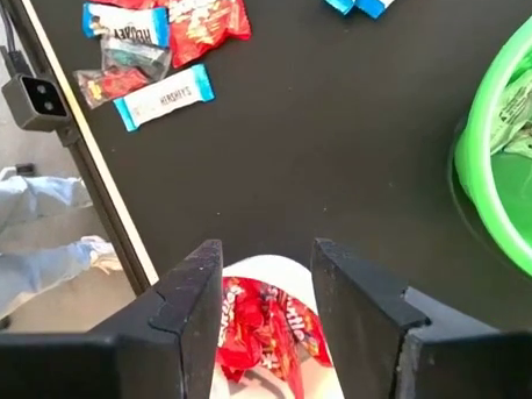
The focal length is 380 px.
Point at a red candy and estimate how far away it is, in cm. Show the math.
Location: (208, 19)
Edges: (170, 27), (243, 6)
Apparent size = √((243 - 170)² + (27 - 6)²) = 76 px
Physical size ≈ 6.7 cm
Depth = focal length × physical size / apparent size = 380 × 6.7 / 76 = 33.5 cm
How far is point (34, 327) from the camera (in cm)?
152.3
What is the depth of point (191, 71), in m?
0.346
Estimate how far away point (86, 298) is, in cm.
145.1
